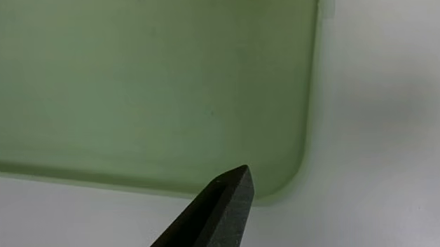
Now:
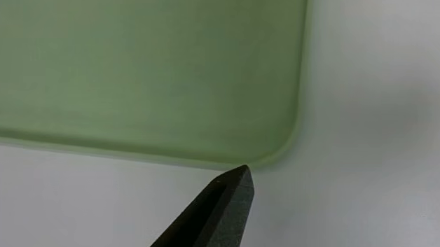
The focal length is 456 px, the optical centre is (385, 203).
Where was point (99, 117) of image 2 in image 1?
[113, 149]
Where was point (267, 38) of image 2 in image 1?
[276, 72]
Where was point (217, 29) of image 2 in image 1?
[228, 63]
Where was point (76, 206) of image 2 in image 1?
[91, 236]
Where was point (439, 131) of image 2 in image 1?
out of view
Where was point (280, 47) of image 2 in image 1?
[289, 81]
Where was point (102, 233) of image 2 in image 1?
out of view
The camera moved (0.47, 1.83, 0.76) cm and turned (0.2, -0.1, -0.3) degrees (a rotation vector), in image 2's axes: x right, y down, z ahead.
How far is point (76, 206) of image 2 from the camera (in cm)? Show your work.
In image 1: (91, 236)
Lens distortion: small
Without the rotation = (91, 236) rotated by (-0.2, 0.1, 0.3) degrees = (92, 236)
Disparity in y = 236 − 206 = 30 px
Pixels from centre = 236 − 203 = 33 px
Depth = (focal length × move down − pixels from centre × move ahead) ÷ disparity = (456 × 1.83 − 33 × 0.76) ÷ 30 = (834.48 − 25.08) ÷ 30 = 809.4 ÷ 30 = 27.0 cm
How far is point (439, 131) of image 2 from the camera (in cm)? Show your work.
In image 1: out of view, so can't triangulate
Depth by eye ≈ 26.0 cm
